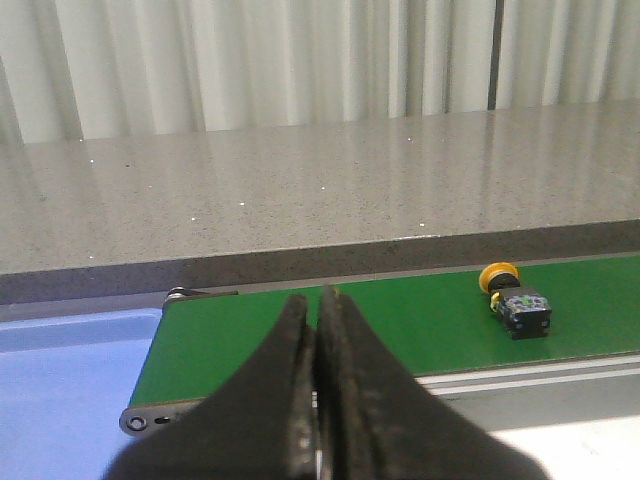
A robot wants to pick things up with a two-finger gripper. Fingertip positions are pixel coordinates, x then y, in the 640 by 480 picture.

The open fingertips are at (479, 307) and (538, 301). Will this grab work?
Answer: Yes

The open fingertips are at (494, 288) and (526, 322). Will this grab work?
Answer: No

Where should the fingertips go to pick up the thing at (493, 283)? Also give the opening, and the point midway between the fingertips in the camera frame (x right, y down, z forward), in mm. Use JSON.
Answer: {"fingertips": [[475, 319], [557, 307]], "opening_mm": 79, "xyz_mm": [179, 88, 451]}

